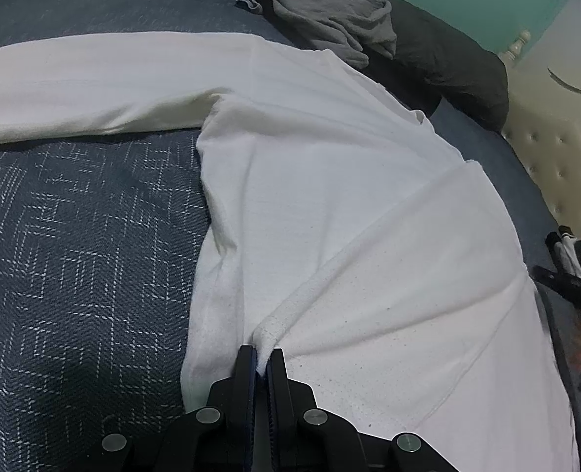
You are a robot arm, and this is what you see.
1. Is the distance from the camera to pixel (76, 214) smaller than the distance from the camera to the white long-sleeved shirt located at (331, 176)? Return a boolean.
true
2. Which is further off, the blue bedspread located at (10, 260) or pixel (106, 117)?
pixel (106, 117)
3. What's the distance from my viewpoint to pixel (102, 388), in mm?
75
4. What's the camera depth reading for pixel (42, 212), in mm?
92
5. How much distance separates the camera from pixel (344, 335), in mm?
131
